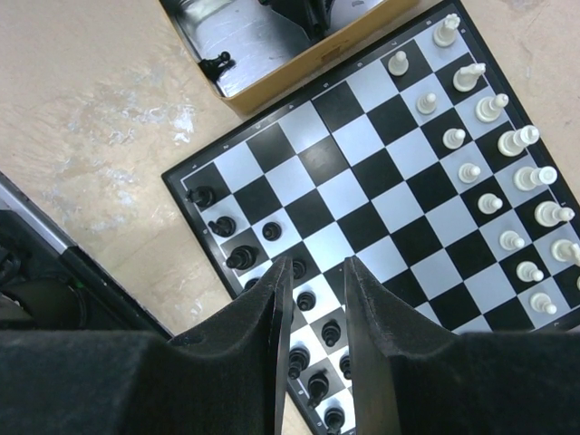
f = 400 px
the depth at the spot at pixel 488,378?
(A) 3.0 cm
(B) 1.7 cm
(A)
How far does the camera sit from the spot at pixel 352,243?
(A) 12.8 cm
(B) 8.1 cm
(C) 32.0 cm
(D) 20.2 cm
(C)
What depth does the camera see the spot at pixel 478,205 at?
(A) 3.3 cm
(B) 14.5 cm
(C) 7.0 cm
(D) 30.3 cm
(D)
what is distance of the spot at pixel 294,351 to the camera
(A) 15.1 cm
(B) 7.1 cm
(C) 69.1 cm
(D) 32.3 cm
(D)
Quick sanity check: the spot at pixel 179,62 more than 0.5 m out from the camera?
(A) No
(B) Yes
(A)
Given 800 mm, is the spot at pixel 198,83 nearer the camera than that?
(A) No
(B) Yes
(B)
